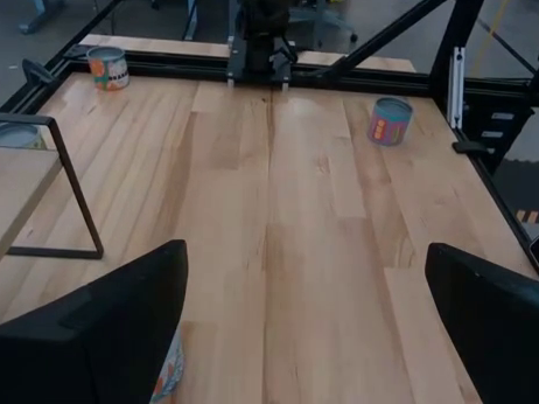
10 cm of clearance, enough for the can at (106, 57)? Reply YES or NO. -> YES
